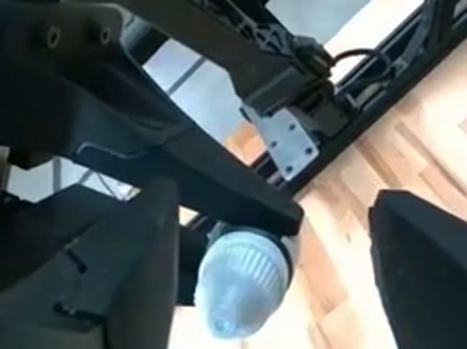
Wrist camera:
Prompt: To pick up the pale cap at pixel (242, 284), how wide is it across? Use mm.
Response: 18 mm

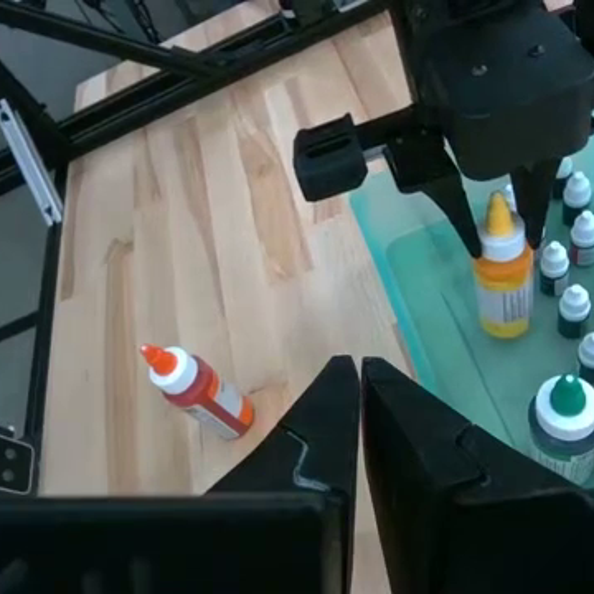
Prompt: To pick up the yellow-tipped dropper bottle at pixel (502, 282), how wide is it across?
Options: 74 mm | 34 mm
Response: 34 mm

